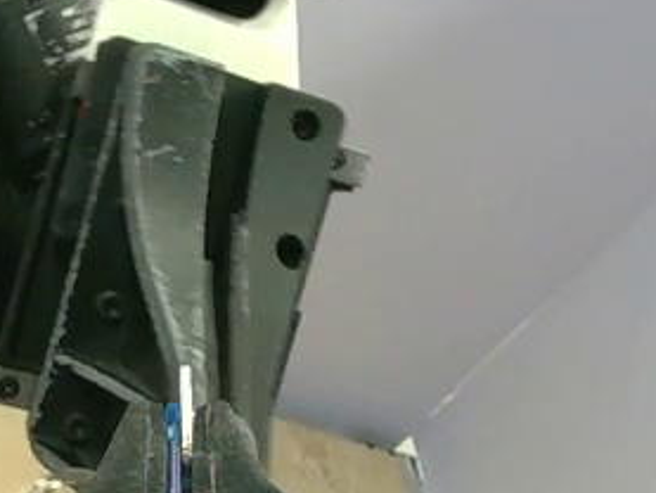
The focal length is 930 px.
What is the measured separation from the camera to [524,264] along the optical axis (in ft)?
3.16

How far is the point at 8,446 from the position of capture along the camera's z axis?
75.2 cm

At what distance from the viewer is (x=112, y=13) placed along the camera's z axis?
0.765 feet

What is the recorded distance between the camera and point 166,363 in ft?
0.60

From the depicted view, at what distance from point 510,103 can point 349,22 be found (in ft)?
0.55

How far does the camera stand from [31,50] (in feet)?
0.91

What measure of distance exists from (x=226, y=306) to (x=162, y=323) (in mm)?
16

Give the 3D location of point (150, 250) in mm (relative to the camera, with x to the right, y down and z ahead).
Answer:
(-38, 1, 194)

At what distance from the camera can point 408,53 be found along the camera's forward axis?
2.607 feet

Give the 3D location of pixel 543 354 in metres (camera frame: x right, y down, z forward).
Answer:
(0.215, 0.111, 0.978)

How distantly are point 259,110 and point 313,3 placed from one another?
1.804ft

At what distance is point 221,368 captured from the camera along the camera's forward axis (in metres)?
0.19

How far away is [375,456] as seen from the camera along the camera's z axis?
103.1 centimetres

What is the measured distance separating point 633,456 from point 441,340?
236mm

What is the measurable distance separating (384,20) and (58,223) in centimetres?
58.9

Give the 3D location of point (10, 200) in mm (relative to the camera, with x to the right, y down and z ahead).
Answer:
(-105, -16, 299)

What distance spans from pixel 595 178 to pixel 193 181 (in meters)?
0.76

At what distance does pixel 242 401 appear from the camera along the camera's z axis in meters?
0.18
